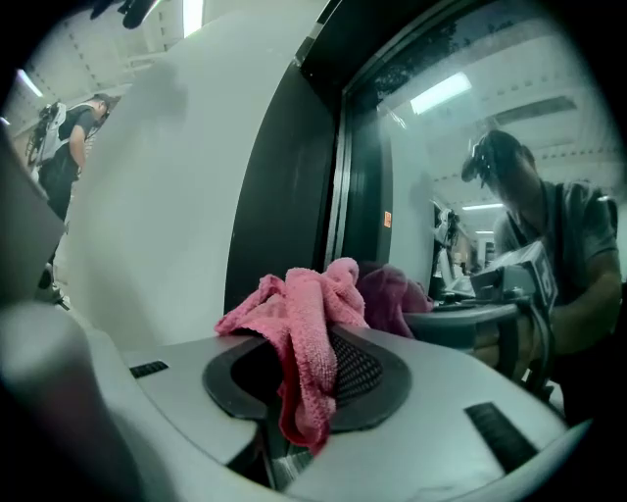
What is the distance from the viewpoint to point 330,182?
17.0 centimetres

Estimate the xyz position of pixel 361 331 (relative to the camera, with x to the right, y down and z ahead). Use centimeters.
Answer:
(3.2, 5.3, 8.4)

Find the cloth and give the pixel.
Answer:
[391, 293]

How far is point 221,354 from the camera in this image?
5.3cm

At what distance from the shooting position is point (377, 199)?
0.203 metres

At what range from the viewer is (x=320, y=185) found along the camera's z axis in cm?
16.4

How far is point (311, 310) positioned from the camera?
0.274ft

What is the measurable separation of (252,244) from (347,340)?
0.113 metres

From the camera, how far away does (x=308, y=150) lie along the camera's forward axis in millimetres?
156

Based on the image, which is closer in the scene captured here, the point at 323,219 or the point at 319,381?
the point at 319,381

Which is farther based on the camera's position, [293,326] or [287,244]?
[287,244]

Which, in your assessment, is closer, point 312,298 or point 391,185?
point 312,298

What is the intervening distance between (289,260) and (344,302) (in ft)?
0.247

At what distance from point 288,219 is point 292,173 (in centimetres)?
5.2

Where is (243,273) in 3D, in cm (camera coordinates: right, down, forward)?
(-6.5, 2.3, 13.3)

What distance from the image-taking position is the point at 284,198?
0.147 m

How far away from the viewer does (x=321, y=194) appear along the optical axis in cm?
16.4

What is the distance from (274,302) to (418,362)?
3.37 inches
